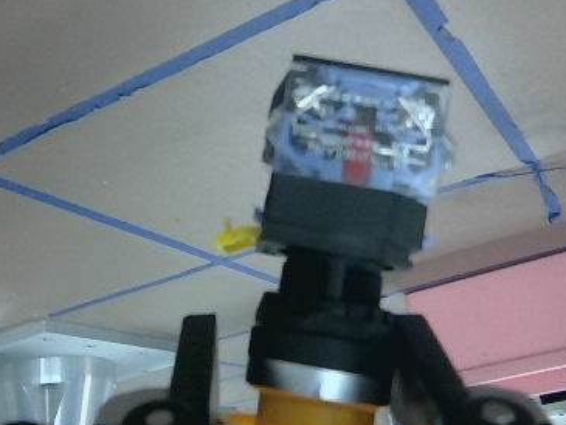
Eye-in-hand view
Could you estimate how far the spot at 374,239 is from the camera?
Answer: Approximately 13.3cm.
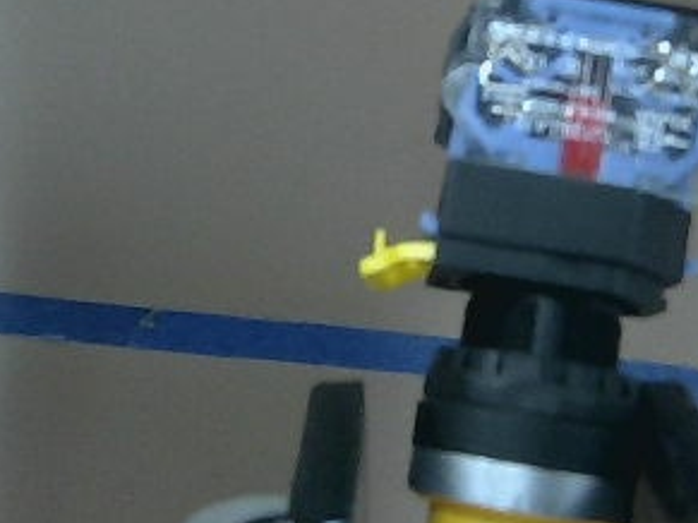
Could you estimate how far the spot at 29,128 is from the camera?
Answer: Approximately 24.6cm.
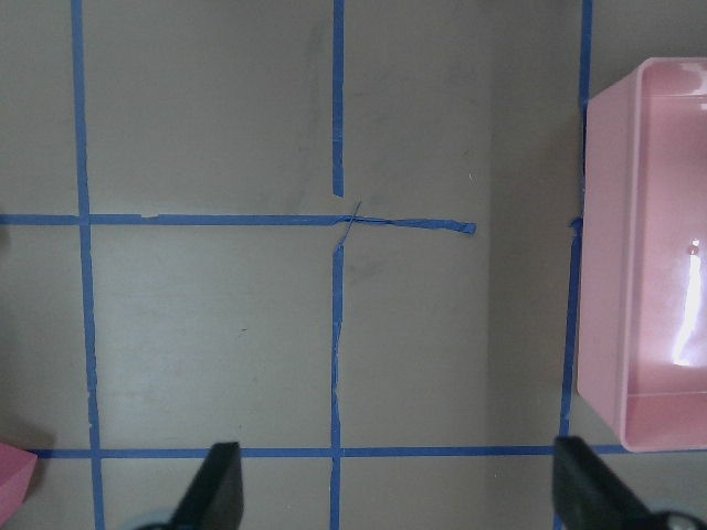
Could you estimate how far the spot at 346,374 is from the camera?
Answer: Approximately 51.4cm.
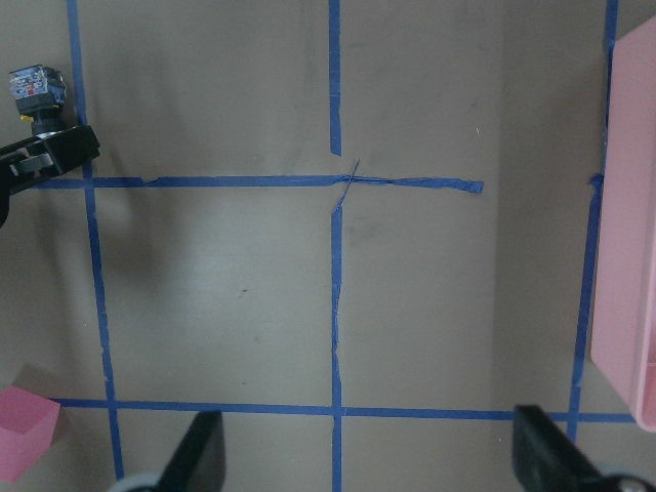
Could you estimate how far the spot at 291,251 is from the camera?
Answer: Approximately 46.1cm.
